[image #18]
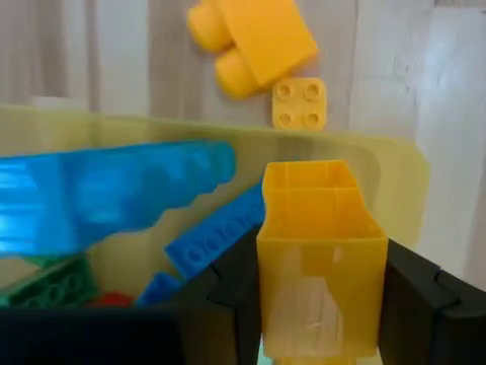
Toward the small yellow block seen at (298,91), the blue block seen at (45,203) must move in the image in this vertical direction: up.
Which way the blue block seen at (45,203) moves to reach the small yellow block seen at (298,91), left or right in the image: right.
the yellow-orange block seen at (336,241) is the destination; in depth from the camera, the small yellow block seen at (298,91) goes closer
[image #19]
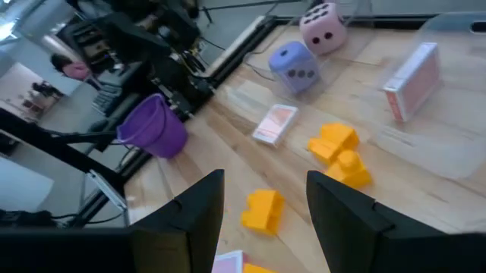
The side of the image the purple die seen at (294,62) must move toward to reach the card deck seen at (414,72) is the right.
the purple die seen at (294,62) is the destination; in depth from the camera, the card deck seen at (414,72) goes farther
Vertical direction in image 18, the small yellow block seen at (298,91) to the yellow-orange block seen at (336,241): down.
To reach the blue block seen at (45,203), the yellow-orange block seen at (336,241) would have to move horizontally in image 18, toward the left.
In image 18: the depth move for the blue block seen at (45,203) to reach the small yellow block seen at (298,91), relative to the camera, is farther
